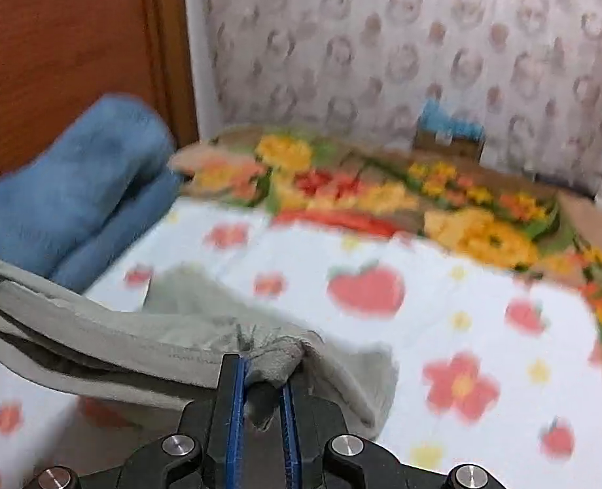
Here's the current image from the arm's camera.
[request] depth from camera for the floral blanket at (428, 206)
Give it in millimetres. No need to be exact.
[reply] 1106 mm
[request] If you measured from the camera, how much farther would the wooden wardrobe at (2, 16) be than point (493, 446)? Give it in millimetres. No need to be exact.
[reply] 343 mm
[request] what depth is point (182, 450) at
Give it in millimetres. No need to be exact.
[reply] 74 mm
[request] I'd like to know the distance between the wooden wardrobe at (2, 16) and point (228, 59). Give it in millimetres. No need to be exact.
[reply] 1561 mm
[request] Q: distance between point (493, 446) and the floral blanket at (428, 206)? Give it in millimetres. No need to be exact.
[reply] 891 mm
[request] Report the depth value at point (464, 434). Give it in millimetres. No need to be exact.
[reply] 287 mm
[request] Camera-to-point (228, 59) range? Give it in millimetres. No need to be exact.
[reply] 2077 mm
